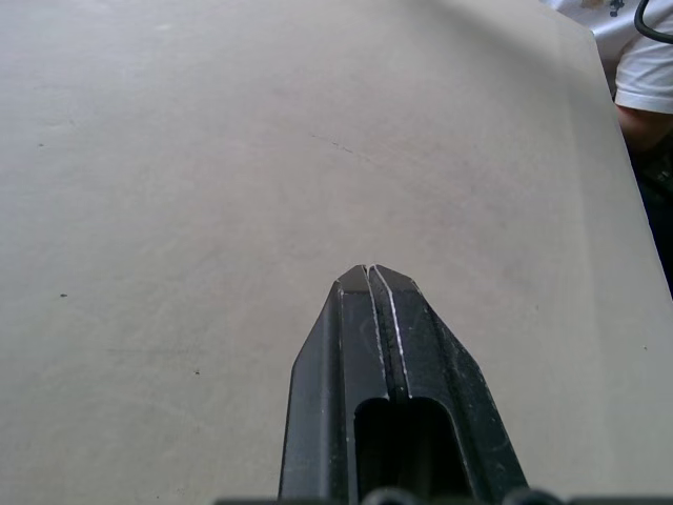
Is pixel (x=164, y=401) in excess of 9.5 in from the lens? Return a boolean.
false
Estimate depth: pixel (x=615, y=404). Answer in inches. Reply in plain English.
Roughly 5.8 in.
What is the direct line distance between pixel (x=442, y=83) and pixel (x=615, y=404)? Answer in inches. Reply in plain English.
About 7.8 in apart.
